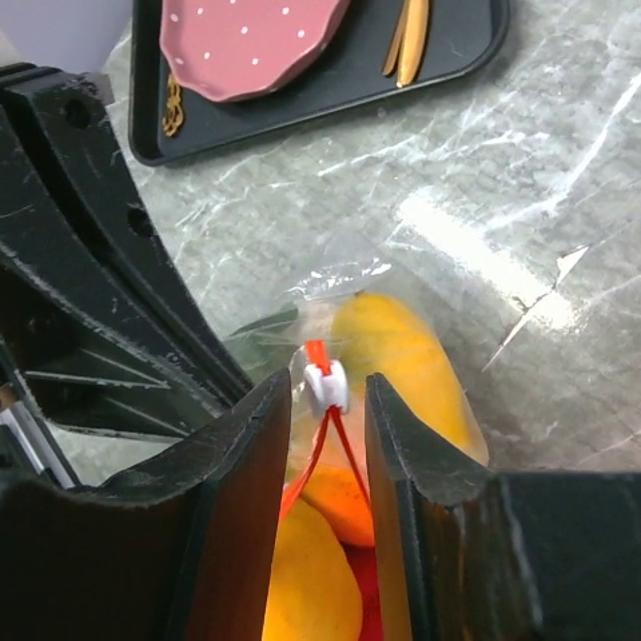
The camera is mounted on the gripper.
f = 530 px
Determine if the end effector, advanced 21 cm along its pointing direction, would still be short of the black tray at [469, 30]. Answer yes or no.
yes
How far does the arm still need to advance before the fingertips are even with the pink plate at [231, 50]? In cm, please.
38.7 cm or so.
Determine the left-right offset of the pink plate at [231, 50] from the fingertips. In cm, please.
I'd say 9.6 cm left.
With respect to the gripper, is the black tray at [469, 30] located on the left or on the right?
right
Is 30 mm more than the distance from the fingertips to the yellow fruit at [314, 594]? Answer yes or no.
no
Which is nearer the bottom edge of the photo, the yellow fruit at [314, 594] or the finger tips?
The yellow fruit at [314, 594] is closer to the bottom edge than the finger tips.
